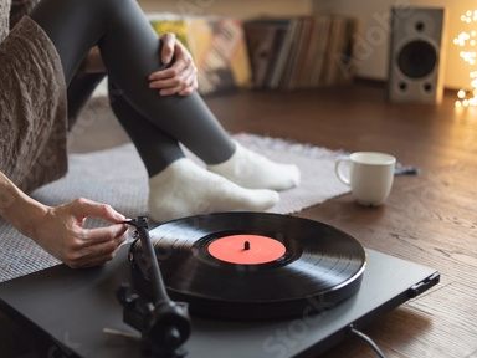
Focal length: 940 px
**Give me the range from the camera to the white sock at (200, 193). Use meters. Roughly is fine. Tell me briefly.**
The white sock at (200, 193) is at a depth of 1.6 m.

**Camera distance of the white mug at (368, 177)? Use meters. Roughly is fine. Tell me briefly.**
The depth of the white mug at (368, 177) is 1.7 m.

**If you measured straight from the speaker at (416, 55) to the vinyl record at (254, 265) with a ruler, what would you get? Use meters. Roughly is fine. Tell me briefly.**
The estimated distance from the vinyl record at (254, 265) to the speaker at (416, 55) is 2.0 m.

